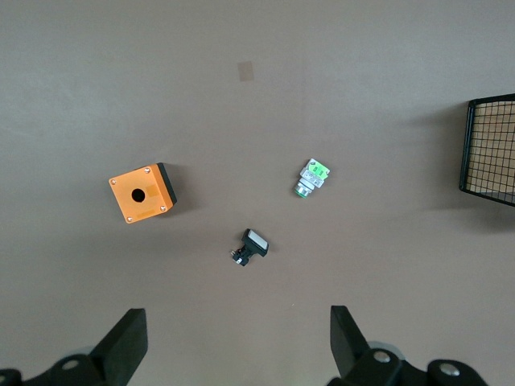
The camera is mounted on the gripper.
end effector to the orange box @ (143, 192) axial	330 mm.
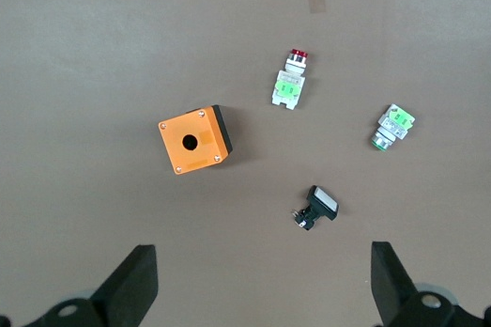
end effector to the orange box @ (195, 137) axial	327 mm.
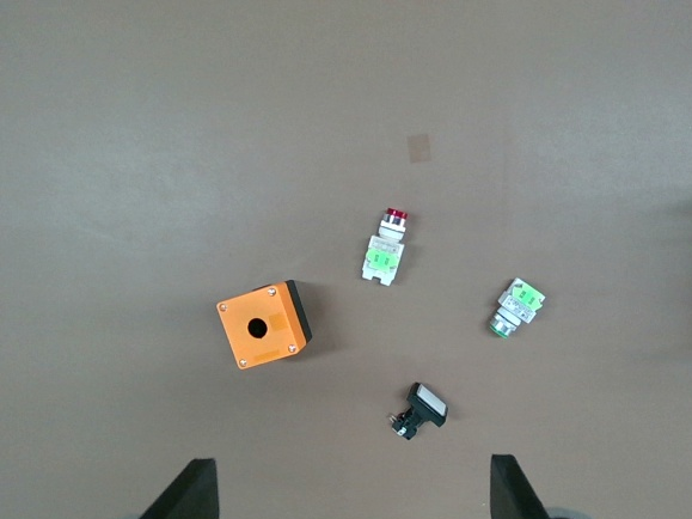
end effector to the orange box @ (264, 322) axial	334 mm.
